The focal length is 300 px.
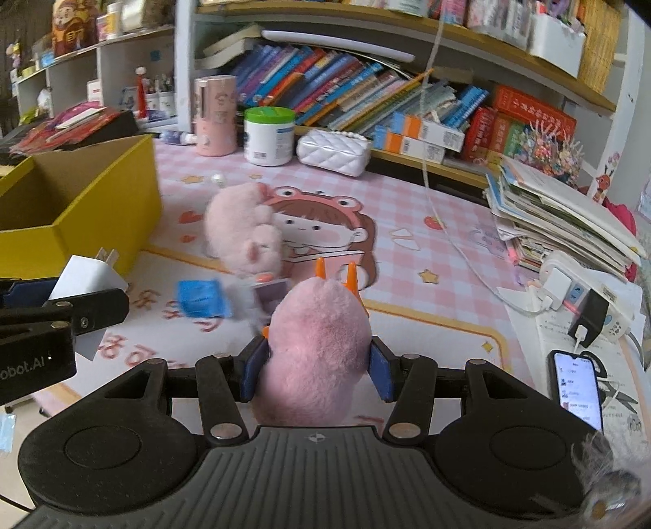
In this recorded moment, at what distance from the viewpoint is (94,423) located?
4.8 cm

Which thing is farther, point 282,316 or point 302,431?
point 282,316

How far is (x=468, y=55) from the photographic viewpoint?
0.50 meters

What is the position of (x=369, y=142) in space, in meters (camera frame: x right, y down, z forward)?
(0.115, -0.266, 0.587)

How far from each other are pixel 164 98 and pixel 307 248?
800 millimetres

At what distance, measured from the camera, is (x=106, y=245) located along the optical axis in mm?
248

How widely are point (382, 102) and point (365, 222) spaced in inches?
12.46

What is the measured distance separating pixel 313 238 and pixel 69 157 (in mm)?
384

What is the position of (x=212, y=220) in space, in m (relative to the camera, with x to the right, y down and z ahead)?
(-0.104, -0.051, 0.299)

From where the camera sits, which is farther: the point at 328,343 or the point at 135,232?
the point at 135,232

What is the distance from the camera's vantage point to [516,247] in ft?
1.34

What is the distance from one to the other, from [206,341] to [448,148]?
55.5cm

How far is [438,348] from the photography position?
0.898ft

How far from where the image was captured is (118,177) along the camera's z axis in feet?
0.84

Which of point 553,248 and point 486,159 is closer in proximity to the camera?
point 553,248

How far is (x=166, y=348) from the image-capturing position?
0.789 ft

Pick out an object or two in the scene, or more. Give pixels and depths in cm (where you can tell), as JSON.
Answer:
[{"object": "white cable", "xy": [444, 230]}, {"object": "phone", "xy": [577, 387]}, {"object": "green lid", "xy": [270, 116], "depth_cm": 48.4}, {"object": "blue packet", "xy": [201, 298], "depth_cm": 26.3}, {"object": "purple toy car", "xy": [270, 293], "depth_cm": 25.2}, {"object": "pink cup", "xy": [214, 115], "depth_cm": 51.3}]

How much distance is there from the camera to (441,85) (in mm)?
509
